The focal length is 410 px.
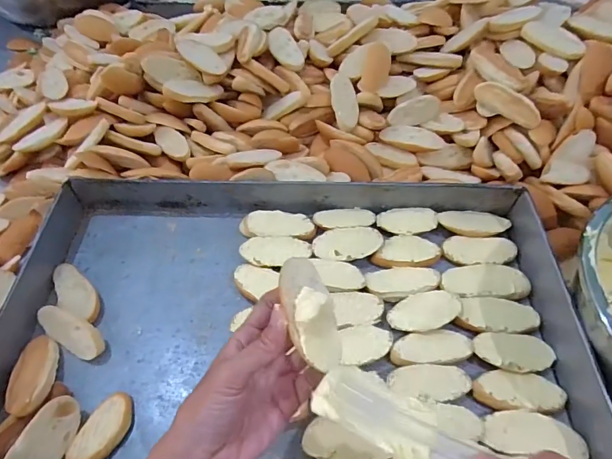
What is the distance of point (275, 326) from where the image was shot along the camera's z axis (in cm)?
27.7

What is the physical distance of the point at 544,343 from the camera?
463mm

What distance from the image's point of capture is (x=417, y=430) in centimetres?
25.1

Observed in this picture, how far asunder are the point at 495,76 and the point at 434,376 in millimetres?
429

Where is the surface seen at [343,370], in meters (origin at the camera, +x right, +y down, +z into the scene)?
(0.024, 0.094, 0.276)

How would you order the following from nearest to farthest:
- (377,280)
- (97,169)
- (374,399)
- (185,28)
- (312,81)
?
(374,399) → (377,280) → (97,169) → (312,81) → (185,28)

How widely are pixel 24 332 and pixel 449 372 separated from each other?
0.47 meters

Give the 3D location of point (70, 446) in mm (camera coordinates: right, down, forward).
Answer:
(-233, 215, 392)

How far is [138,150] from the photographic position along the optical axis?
0.58 m

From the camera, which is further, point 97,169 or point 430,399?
point 97,169

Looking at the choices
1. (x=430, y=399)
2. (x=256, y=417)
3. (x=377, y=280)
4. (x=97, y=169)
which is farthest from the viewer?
(x=97, y=169)

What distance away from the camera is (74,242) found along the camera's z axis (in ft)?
1.78

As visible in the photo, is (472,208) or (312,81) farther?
(312,81)

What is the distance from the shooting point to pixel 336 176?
1.869 ft

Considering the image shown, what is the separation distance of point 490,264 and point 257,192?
0.31 meters

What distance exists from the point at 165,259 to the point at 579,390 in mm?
482

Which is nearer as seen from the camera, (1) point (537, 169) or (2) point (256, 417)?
(2) point (256, 417)

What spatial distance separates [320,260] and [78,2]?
2.547 ft

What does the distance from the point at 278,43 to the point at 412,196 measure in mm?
328

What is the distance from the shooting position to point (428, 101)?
2.054 ft

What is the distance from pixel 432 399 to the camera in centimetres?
42.5

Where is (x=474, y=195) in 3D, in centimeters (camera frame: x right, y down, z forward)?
(21.5, -4.4, 54.6)

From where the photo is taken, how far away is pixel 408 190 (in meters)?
0.55
